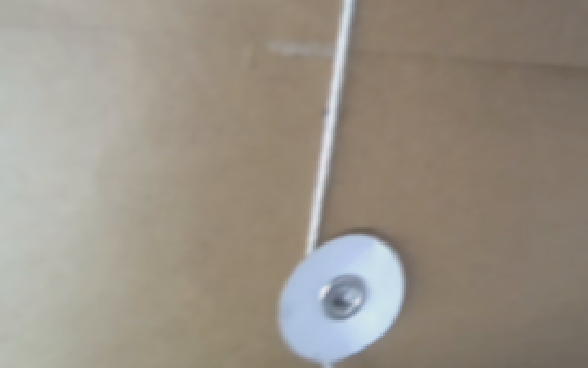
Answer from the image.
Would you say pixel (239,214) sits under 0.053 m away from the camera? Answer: no
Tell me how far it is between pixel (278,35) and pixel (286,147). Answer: I get 0.017 m.
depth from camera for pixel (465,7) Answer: It's roughly 0.067 m from the lens.
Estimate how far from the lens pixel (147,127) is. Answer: About 0.066 m from the camera.
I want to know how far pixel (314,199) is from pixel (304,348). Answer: Somewhere around 0.028 m.
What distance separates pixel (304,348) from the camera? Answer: Roughly 0.076 m.
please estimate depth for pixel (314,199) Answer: That's 0.074 m.
